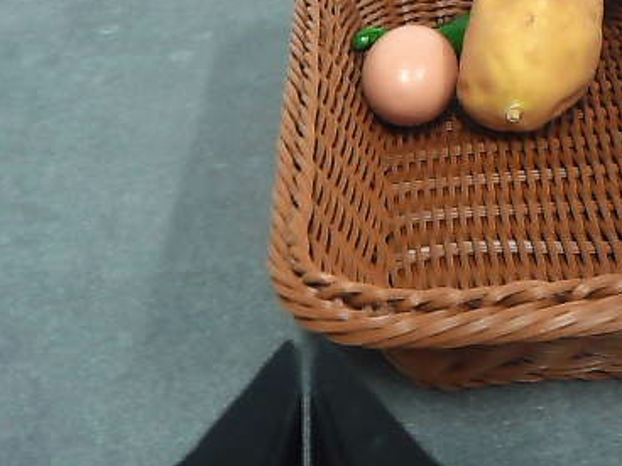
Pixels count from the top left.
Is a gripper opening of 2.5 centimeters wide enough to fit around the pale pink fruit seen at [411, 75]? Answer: nope
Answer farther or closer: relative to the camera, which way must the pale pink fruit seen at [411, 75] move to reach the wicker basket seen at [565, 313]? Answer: closer
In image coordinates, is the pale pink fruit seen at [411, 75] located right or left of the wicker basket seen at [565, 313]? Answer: left
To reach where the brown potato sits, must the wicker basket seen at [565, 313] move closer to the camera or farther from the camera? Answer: farther
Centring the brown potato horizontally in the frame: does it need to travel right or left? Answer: left
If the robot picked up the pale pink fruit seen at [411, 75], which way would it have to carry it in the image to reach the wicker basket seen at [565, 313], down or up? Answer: down
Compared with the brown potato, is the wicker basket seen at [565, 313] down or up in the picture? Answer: down
